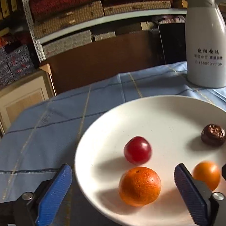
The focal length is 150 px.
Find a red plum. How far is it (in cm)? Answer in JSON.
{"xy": [137, 150], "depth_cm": 18.8}
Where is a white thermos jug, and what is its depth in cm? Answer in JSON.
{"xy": [208, 39], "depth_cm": 29.5}
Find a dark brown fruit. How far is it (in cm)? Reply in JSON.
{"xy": [213, 135], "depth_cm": 19.2}
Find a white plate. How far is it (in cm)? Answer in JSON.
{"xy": [173, 110], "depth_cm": 28.6}
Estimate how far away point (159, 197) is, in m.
0.160
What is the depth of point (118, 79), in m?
0.529
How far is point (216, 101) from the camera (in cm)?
30.8
